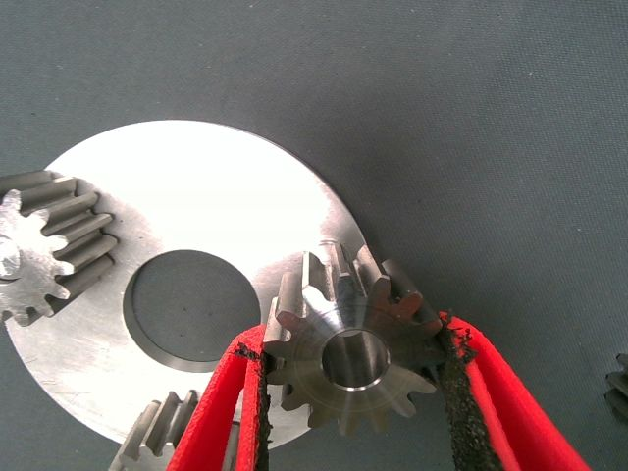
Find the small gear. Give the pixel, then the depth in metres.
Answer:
(351, 348), 0.093 metres

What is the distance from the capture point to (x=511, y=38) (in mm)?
121

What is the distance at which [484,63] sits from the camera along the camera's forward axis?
0.123 metres

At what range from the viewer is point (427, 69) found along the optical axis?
12.3 cm

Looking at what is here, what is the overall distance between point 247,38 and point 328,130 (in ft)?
0.126

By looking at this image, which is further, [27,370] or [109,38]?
[27,370]

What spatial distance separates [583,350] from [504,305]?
0.044m

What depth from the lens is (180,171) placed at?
4.80 inches

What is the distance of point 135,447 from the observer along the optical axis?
128 millimetres

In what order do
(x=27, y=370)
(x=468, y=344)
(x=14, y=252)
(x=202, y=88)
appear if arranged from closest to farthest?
(x=468, y=344) < (x=14, y=252) < (x=202, y=88) < (x=27, y=370)

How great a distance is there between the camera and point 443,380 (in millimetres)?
86

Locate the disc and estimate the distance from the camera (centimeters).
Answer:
(196, 196), 12.4 centimeters

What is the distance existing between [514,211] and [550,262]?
1.07 inches

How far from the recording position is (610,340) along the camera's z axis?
15.7cm

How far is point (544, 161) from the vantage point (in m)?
0.134

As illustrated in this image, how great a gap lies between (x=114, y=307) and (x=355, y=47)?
0.123 metres

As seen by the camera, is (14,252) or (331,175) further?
(331,175)

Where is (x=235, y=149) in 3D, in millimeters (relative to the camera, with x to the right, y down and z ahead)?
(-27, -26, 121)

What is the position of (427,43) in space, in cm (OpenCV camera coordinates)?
(3.5, -6.1, 12.1)
